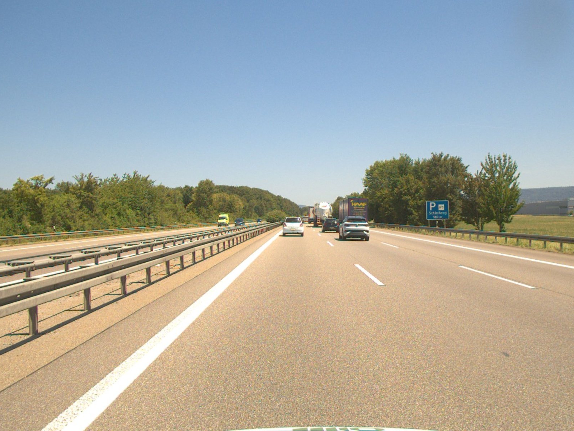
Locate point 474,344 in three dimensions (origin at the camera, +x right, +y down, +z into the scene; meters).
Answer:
(2.32, 1.52, 7.12)

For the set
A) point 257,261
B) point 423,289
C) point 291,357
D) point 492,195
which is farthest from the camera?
point 492,195

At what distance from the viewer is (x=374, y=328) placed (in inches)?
318

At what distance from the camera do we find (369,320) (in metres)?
8.66

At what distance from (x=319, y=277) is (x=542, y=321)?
268 inches

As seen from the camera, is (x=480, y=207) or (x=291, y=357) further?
(x=480, y=207)

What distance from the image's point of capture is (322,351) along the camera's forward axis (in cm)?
672

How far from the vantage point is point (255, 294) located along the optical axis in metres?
11.6

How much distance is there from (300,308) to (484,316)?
9.85 ft

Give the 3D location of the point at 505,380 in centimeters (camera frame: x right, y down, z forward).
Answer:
(205, 147, 536)

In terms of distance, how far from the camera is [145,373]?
577cm

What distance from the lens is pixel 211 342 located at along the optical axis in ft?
23.3

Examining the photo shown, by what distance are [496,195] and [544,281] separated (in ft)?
137

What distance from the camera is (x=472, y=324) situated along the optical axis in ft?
27.6

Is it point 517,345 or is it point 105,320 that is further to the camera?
point 105,320

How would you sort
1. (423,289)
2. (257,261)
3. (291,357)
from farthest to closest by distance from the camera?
(257,261) > (423,289) > (291,357)

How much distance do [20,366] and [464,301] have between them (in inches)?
300

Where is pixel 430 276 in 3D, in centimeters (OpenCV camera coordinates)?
(383, 155, 1538)

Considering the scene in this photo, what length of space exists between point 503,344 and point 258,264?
40.1 feet

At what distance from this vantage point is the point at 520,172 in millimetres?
56525

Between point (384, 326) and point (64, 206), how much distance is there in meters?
64.1

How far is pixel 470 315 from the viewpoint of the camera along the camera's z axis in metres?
9.22

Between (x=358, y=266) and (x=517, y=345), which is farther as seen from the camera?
(x=358, y=266)
